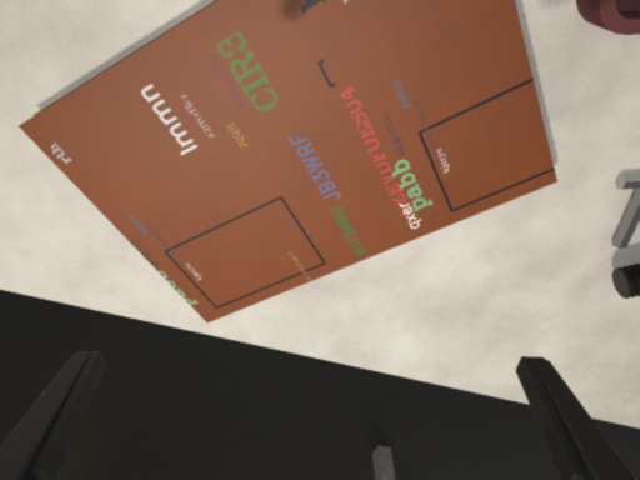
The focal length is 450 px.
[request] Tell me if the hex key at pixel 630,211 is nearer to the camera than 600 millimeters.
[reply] yes
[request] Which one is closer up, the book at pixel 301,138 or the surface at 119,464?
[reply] the book at pixel 301,138
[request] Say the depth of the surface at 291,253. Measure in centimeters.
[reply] approximately 26 centimeters
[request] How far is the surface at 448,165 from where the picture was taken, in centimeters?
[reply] approximately 23 centimeters
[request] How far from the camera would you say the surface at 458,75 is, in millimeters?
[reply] approximately 205 millimeters
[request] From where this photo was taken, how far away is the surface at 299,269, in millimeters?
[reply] approximately 271 millimeters
